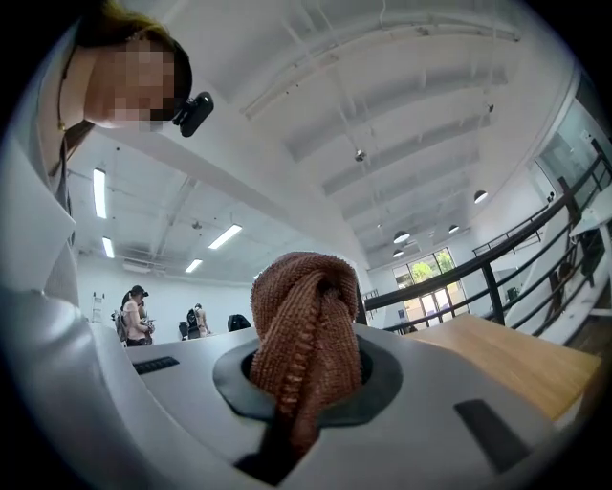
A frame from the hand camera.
Along the camera's viewing axis, point x=244, y=211 is 3.8 m out.
The Euclidean distance from point x=370, y=303 to point x=287, y=124 measures 2.8 m.
The depth of point x=382, y=185 is 4.0 m.
Point x=370, y=303 appears at a camera distance of 0.9 m.
